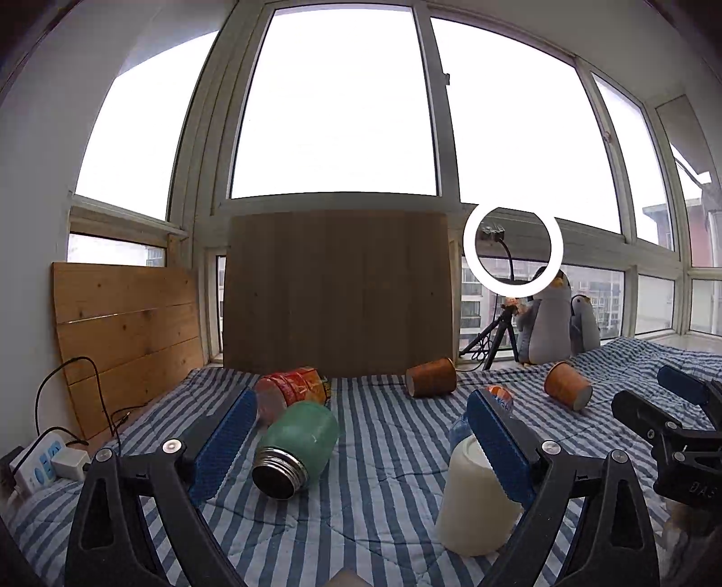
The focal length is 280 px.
Of the point at (392,290) and the point at (442,529), the lower depth value goes to the point at (442,529).
The estimated distance from the point at (392,290) to the point at (221,497) is 54 cm.
Measured point to point, the point at (298,425) and the point at (191,292) are 57 cm apart.
Looking at the point at (221,497) and the point at (191,292), the camera sits closer to the point at (221,497).
The estimated depth of the point at (481,500) from the camera is 15 cm.
